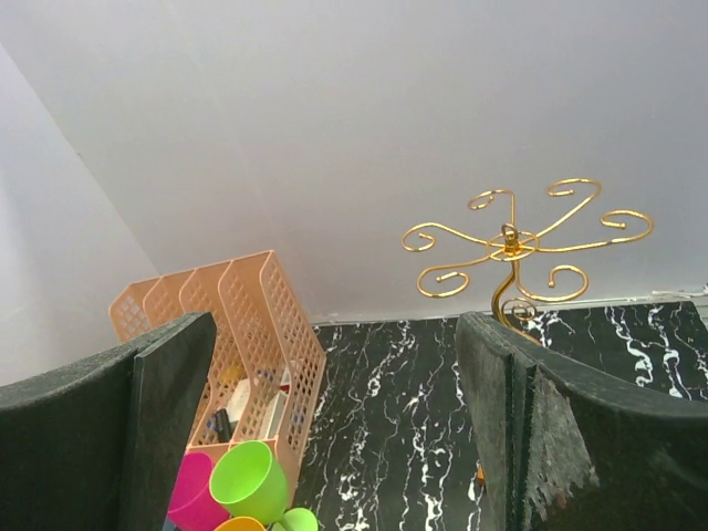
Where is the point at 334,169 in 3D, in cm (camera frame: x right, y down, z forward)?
(-3.8, -18.8, 82.2)

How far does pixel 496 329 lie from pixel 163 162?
94.3cm

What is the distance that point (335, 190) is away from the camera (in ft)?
2.775

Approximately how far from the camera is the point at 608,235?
0.749 m

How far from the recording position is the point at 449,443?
65.9 centimetres

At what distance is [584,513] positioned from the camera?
0.076 metres

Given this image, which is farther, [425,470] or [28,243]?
[28,243]

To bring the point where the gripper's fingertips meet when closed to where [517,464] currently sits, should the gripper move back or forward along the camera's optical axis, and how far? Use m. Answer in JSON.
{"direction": "back", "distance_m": 0.047}

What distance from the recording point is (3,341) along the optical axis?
2.599 feet

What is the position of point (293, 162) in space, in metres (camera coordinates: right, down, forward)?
(-0.117, -0.206, 0.836)

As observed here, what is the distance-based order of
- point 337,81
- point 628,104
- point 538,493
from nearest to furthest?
1. point 538,493
2. point 628,104
3. point 337,81

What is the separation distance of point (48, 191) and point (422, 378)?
84.0cm

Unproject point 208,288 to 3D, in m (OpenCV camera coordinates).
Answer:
(-0.279, 0.035, 0.830)

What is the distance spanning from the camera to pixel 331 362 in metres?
0.898

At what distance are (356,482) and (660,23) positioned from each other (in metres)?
0.767

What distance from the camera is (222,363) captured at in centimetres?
85.2

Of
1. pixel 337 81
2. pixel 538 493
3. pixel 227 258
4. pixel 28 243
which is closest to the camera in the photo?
pixel 538 493

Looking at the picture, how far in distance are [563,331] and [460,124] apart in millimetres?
401

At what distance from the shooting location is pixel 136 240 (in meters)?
1.068

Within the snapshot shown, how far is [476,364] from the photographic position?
0.132 meters

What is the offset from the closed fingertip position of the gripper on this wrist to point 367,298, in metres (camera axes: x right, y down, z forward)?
(0.037, 0.047, 0.826)

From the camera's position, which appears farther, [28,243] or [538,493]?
[28,243]

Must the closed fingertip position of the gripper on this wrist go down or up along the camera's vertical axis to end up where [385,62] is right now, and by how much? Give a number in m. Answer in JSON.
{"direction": "up", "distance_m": 0.346}

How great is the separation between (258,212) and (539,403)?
2.903ft

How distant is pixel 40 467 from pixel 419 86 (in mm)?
724

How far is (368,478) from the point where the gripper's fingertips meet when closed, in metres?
0.589
